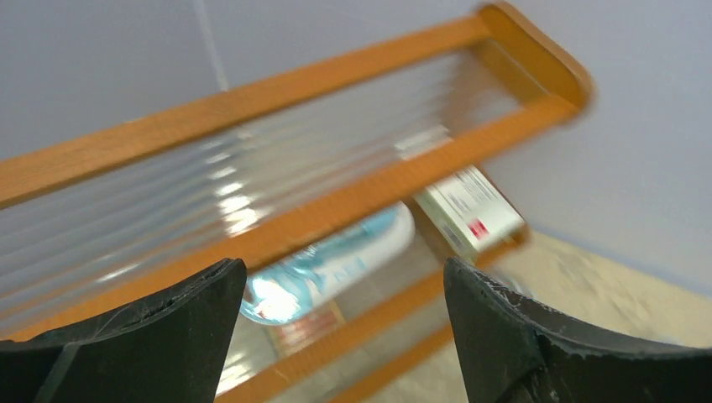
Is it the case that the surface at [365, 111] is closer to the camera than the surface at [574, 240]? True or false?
true
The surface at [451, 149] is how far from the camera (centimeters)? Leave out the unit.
20.3
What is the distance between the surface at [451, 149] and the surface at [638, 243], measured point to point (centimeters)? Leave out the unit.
40.0
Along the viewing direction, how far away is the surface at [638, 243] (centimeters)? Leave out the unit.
45.4
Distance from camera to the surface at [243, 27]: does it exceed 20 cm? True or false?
true
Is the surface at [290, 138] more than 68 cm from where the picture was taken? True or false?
false
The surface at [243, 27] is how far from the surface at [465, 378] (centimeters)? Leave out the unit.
41.9
